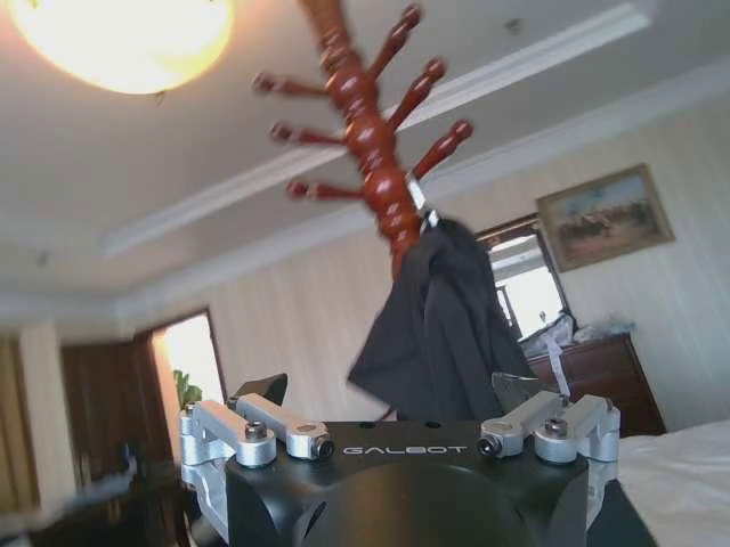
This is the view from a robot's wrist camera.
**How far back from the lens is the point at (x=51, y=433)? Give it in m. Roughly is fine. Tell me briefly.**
Looks like 3.8 metres.

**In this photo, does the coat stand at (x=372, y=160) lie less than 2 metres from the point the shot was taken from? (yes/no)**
yes

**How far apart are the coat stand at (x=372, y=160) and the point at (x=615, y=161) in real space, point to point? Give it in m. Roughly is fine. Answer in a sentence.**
I'd say 3.4 metres.

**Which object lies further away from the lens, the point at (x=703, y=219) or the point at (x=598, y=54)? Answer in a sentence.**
The point at (x=703, y=219) is farther.

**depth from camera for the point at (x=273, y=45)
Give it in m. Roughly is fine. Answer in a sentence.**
It's 2.1 metres away.

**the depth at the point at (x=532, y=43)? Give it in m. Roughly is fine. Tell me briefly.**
2.6 metres or so.

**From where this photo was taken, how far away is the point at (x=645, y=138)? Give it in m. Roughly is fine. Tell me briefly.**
Depth: 3.4 metres.

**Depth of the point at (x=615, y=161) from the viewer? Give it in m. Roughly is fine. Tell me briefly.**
Close to 3.4 metres.

